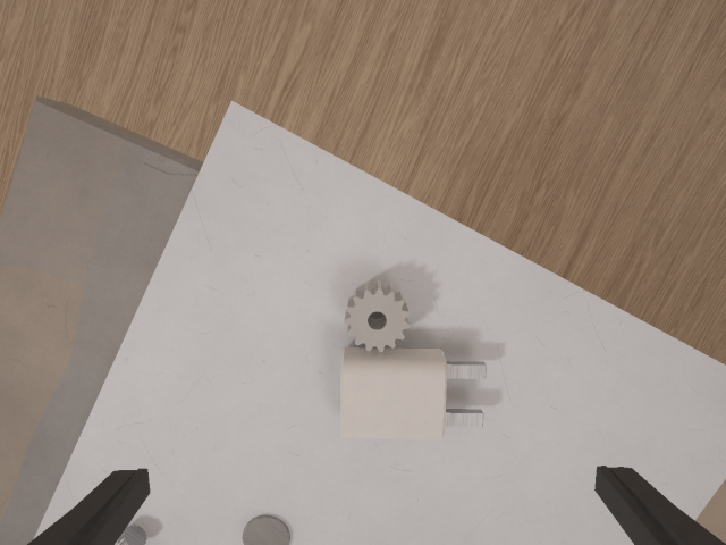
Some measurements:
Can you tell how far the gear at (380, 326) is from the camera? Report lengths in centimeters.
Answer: 20.2
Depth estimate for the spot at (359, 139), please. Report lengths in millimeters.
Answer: 1033
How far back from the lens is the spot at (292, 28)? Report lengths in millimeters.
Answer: 995
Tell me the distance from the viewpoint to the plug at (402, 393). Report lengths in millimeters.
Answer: 199
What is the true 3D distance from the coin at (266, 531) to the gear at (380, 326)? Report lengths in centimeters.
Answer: 11.9
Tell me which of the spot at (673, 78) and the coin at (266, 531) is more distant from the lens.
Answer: spot at (673, 78)
